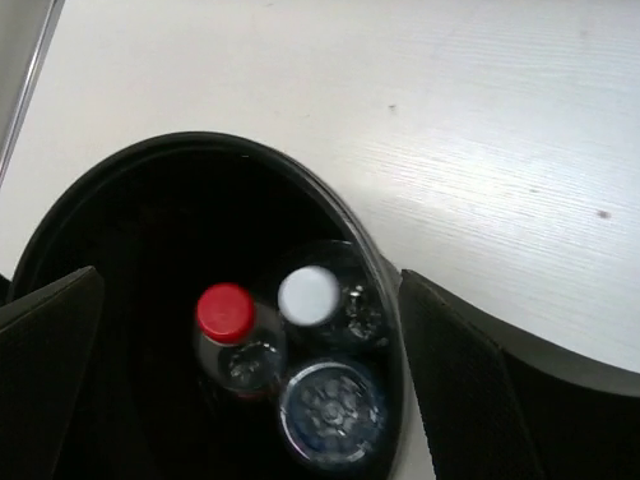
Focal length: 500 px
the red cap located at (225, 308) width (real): 31 mm
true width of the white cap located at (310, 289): 34 mm
